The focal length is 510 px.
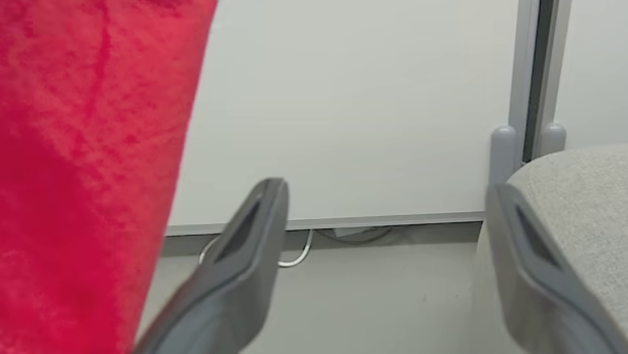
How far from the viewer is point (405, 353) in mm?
700

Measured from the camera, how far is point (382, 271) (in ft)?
2.813

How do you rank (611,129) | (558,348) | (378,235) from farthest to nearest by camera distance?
(378,235)
(611,129)
(558,348)

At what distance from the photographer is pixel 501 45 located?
0.697 meters

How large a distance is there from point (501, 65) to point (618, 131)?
0.230 m

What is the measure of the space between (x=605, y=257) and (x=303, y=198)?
578 mm

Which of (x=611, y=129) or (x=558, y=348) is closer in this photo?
(x=558, y=348)

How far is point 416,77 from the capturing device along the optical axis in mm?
735

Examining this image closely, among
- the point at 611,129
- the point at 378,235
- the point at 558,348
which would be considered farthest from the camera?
the point at 378,235

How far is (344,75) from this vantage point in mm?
746

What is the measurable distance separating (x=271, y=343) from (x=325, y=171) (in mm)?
275

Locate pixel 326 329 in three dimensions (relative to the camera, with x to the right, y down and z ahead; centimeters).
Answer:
(2.0, 22.9, 76.1)

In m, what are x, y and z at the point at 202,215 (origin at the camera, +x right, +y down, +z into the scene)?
(-0.185, 0.065, 0.894)

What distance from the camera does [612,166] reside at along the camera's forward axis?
0.409m

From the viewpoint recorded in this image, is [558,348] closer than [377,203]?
Yes

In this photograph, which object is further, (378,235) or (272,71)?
(378,235)

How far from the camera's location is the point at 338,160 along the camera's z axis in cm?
81.5

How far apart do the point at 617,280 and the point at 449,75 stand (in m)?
0.484

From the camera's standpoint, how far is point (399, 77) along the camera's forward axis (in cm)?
73.8

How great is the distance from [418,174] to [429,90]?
0.146 m

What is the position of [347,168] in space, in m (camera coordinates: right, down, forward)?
(0.057, -0.015, 0.821)

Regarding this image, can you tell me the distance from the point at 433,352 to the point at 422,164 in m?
0.290

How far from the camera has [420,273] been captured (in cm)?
83.9
